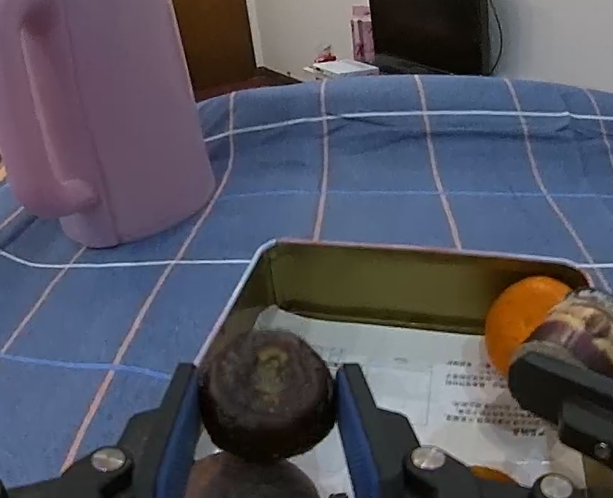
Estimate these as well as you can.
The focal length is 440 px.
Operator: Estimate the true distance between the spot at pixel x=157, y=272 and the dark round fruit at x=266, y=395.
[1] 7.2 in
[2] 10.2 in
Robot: 1
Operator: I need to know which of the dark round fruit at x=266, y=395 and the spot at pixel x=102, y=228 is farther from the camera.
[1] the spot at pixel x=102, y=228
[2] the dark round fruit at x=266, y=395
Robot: 1
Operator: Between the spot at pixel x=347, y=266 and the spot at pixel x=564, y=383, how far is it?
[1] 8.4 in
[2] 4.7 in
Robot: 2
